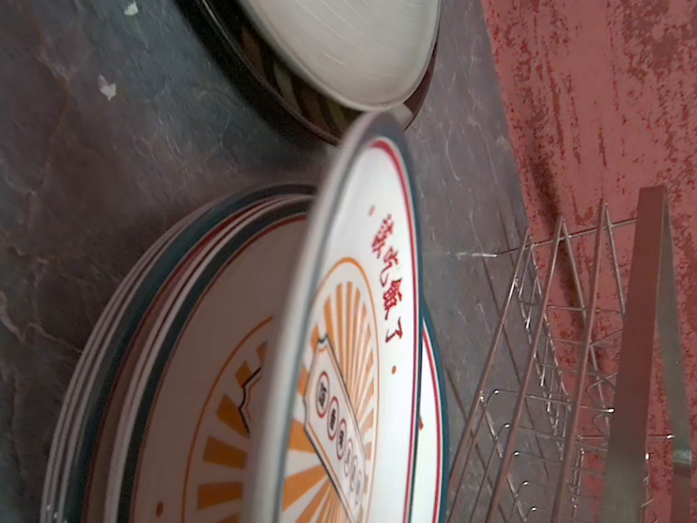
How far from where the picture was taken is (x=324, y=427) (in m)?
0.14

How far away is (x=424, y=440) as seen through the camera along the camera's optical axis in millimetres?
232

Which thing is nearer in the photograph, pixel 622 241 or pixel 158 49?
pixel 158 49

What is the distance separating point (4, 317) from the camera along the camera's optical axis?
0.371ft

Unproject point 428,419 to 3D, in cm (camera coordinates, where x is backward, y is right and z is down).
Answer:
(-23.5, 3.6, 7.1)

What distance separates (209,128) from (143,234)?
2.02 inches

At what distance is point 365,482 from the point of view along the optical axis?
7.04 inches

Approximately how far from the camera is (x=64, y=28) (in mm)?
138

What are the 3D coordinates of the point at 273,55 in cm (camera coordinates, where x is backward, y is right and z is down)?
(-18.2, -2.9, -6.9)

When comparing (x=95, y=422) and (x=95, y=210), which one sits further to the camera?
(x=95, y=210)

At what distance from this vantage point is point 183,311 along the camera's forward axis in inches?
4.27

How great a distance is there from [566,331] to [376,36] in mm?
477

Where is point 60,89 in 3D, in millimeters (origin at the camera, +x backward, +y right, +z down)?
(-135, -85, -47)

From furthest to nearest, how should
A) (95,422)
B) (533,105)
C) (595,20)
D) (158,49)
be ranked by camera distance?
(533,105)
(595,20)
(158,49)
(95,422)

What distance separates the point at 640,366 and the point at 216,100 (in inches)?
9.69

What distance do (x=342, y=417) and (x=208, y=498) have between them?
52mm

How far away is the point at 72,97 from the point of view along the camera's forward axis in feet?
0.45

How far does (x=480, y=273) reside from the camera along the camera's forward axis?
421mm

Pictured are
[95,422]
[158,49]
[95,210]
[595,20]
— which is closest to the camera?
[95,422]

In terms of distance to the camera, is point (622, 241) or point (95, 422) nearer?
point (95, 422)

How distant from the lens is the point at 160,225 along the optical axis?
15.9cm

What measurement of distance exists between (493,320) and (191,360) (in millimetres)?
364

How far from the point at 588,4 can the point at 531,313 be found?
0.838 feet
